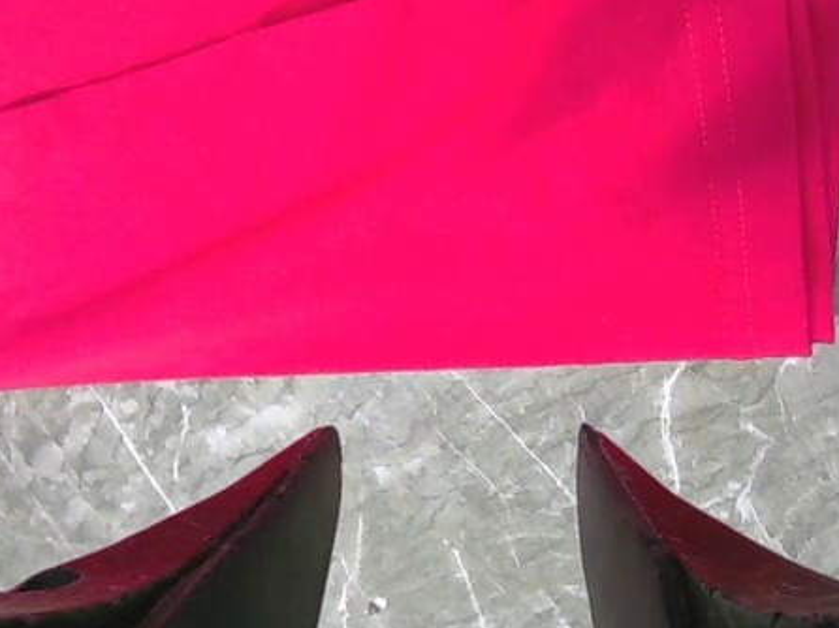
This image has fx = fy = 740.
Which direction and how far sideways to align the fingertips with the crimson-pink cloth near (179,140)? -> left by 8.4 cm
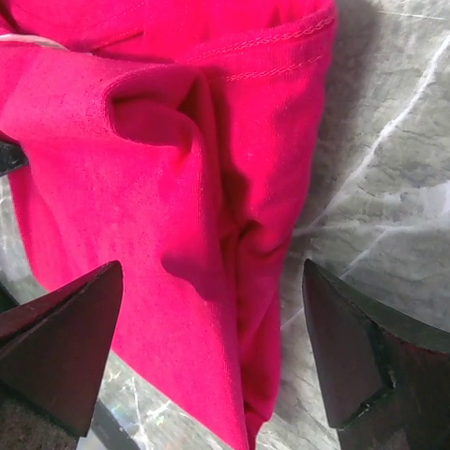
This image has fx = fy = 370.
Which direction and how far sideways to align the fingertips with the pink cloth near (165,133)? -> left by 1.2 cm
